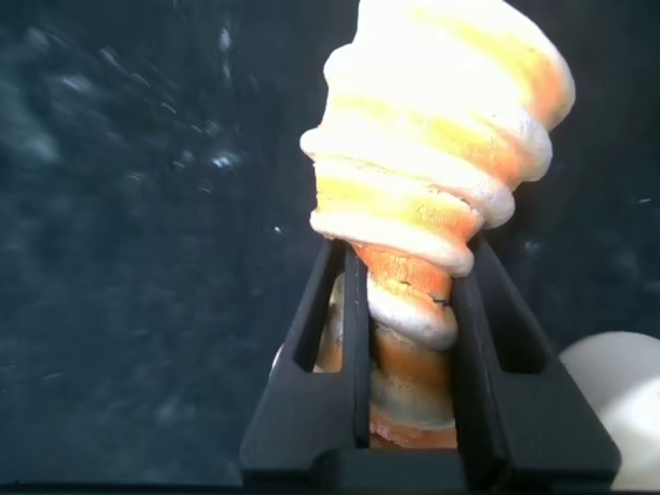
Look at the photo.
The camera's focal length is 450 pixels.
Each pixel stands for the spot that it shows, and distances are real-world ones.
<question>I'd like to know the distance between the spot at pixel (36,65) and the spot at pixel (168,52).</question>
<answer>4.1 cm</answer>
<question>Depth reading at the spiral pastry located at (429,179)?</question>
<answer>8.3 cm</answer>
<question>How far does the camera sit from the spot at pixel (443,358)?</question>
<answer>9.2 cm</answer>
